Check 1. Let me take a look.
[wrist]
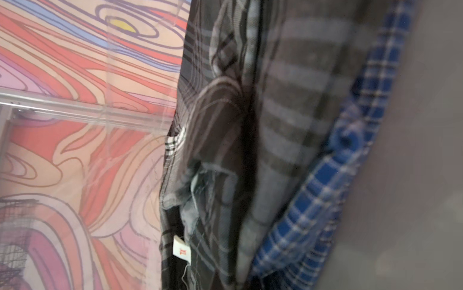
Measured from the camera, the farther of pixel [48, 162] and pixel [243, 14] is pixel [48, 162].
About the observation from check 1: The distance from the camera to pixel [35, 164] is 43.9 cm.
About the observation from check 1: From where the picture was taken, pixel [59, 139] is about 46.6 cm away.
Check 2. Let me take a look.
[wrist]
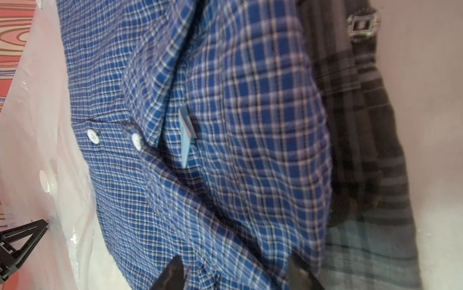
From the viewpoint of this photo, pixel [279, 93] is 7.8 cm away.
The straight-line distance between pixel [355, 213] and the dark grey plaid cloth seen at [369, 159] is 2.7 cm.
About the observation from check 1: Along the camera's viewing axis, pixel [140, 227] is 48.2 cm out.
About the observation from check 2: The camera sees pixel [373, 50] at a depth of 9.0 cm.
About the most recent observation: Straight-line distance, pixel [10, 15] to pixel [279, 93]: 53.1 cm.
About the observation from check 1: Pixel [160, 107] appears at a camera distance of 49.8 cm.
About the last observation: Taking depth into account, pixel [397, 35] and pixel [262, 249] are 12.1 cm apart.
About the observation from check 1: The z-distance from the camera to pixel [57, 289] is 40.0 cm.
